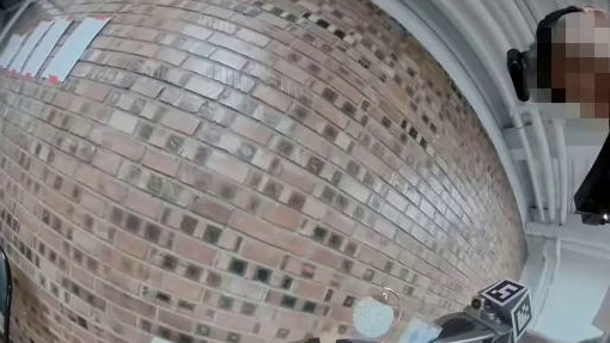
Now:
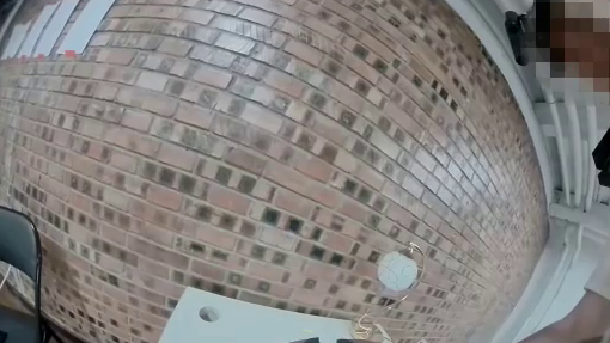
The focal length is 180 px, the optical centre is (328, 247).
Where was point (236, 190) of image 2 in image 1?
[201, 240]
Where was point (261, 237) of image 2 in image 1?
[228, 287]
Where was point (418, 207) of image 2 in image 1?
[391, 247]
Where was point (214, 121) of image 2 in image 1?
[180, 168]
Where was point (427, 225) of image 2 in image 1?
[402, 264]
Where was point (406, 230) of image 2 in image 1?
[380, 271]
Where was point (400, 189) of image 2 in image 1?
[371, 232]
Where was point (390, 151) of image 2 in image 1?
[360, 194]
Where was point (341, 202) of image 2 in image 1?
[311, 249]
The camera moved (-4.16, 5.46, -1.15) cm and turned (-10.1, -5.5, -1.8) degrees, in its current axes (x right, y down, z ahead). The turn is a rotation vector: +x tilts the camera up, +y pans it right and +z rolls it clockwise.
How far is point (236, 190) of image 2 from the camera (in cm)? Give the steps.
Same point in image 1: (201, 240)
Lens distortion: too large to triangulate
Depth by eye ≈ 47.0 cm
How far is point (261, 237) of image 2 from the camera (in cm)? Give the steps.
Same point in image 1: (228, 287)
Lens distortion: too large to triangulate
Depth by eye ≈ 54.1 cm
